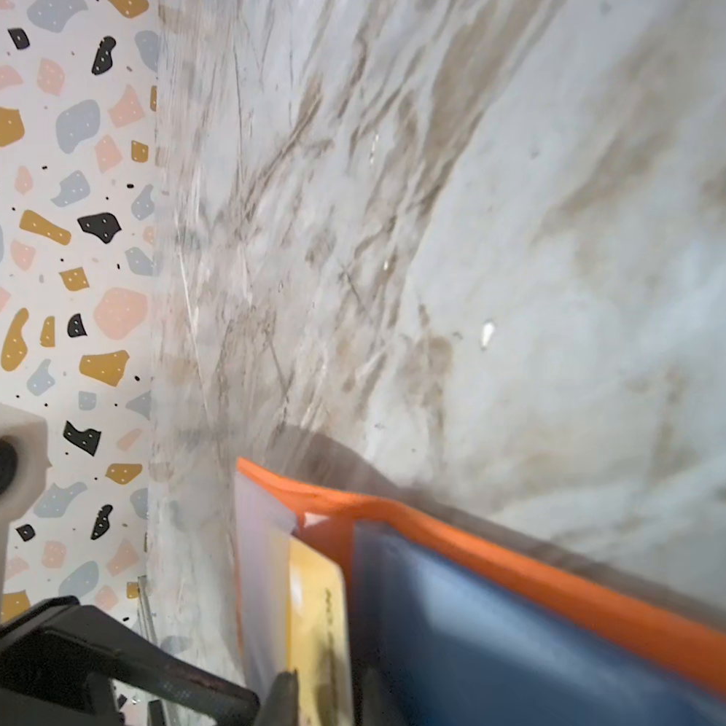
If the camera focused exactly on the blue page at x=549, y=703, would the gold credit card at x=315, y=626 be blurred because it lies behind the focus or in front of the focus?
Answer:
behind the focus
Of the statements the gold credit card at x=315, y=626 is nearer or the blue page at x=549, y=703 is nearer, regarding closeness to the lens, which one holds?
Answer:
the blue page is nearer
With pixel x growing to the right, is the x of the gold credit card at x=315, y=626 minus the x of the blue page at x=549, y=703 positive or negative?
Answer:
negative
